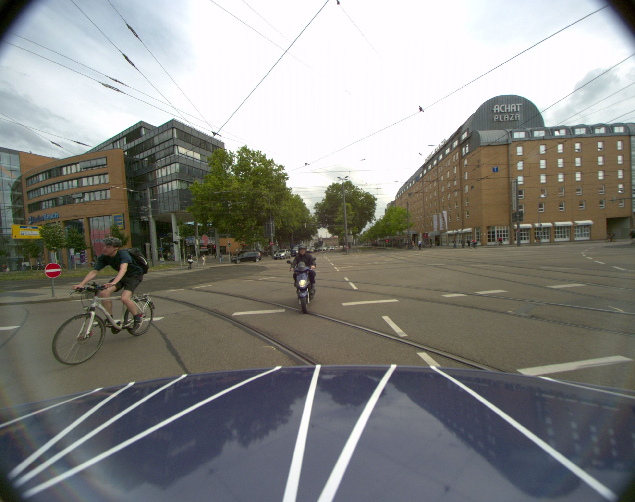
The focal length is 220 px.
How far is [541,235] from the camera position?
39470 mm

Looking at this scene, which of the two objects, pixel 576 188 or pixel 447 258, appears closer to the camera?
pixel 447 258

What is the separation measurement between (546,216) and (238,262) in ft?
188

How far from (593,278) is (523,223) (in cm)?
4539

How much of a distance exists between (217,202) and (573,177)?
66.1m

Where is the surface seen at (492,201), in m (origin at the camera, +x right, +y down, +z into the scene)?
(33.55, -10.05, 42.98)

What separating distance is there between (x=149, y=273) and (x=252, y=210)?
67.0 feet

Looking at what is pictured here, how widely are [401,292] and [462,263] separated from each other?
36.8 ft

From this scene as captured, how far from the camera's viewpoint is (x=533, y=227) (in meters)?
43.0

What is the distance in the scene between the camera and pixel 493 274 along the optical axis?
429 inches

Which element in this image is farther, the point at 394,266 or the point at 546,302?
the point at 394,266

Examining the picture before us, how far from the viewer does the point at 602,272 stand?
9730 millimetres

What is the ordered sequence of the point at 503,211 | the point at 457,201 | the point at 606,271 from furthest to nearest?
the point at 457,201, the point at 503,211, the point at 606,271

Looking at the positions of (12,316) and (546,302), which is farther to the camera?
(12,316)

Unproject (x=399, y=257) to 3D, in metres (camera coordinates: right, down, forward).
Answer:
(9.33, 0.49, 25.71)

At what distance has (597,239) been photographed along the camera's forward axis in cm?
4347

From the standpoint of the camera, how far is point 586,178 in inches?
1693

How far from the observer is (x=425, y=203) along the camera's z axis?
72.4 meters

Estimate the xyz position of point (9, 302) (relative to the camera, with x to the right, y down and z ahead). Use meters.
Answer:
(-13.35, 2.11, 9.63)

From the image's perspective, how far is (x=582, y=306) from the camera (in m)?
5.45

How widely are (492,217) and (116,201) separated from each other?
244 feet

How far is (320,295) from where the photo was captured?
8241mm

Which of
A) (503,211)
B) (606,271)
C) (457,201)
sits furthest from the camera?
(457,201)
